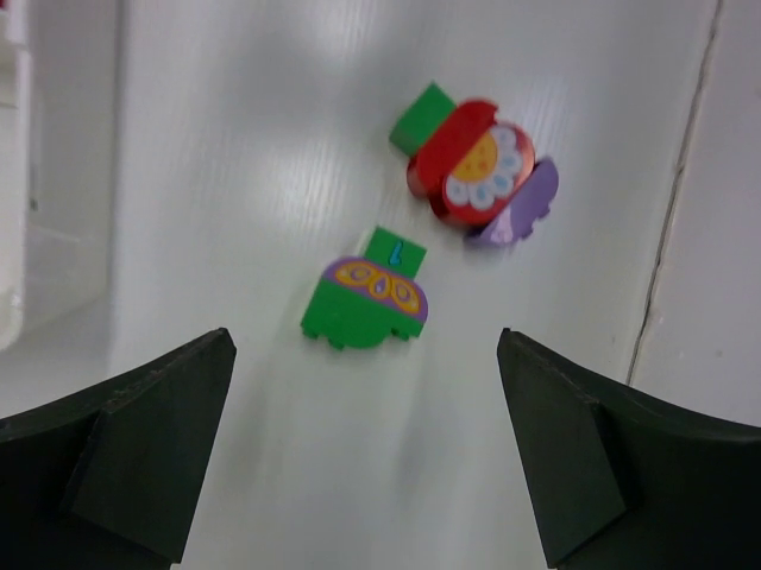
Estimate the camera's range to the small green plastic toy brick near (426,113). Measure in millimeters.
I'd say 256 millimeters.
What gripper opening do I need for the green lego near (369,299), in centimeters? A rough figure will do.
6 centimeters, roughly.
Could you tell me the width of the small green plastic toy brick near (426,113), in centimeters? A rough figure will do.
Approximately 2 centimeters.
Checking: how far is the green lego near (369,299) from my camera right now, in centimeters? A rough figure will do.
Roughly 26 centimeters from the viewpoint.
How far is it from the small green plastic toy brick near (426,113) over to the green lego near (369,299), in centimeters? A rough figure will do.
Close to 11 centimeters.
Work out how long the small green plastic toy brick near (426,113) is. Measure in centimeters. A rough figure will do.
It measures roughly 4 centimeters.
